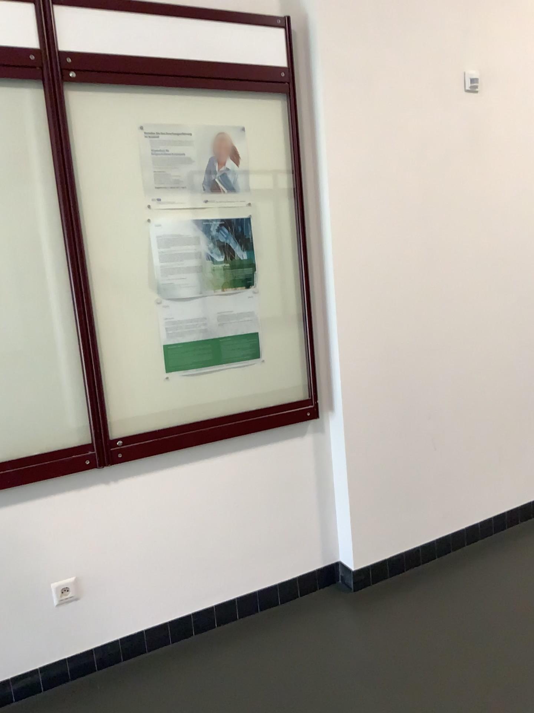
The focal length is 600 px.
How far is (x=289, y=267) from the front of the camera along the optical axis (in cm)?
246

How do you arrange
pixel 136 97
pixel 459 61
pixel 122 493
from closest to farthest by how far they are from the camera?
pixel 136 97
pixel 122 493
pixel 459 61

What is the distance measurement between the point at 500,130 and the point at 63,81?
1.99 m

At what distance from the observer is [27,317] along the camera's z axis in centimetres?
202

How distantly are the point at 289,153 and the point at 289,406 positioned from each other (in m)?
1.04

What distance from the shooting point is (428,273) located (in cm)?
270

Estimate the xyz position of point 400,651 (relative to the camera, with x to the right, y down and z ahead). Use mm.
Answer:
(491, 1102, 2211)

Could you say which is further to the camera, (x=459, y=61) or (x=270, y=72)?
(x=459, y=61)

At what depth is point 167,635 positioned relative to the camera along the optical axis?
93.3 inches

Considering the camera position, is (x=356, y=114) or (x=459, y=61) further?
(x=459, y=61)

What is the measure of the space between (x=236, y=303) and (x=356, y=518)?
1.09 m

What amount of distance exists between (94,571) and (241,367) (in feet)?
3.11

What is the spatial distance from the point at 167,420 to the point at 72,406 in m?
0.36

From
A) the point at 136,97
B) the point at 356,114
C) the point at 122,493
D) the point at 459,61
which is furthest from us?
the point at 459,61

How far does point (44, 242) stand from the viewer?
2.02 meters

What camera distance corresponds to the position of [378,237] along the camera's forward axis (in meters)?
2.55

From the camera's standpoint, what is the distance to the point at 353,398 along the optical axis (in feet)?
8.37

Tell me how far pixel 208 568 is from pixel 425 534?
3.54 ft

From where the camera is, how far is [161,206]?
2.18 metres

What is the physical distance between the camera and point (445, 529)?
2.91 metres

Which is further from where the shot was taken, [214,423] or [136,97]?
[214,423]

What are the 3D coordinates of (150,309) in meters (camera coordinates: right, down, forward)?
(-0.44, -0.17, 2.20)

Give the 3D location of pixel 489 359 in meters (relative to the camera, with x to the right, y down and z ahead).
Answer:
(1.09, 0.02, 2.94)
